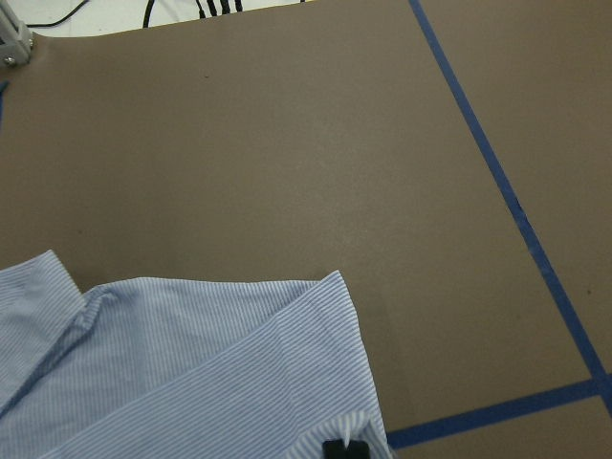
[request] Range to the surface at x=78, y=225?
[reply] 33.4 centimeters
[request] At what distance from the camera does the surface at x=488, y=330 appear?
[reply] 29.3 centimeters
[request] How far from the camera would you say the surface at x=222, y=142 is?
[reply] 36.9 centimeters
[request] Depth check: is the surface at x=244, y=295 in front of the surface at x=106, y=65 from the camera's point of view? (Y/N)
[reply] Y
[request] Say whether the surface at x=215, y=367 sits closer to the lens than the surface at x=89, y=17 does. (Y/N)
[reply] Y
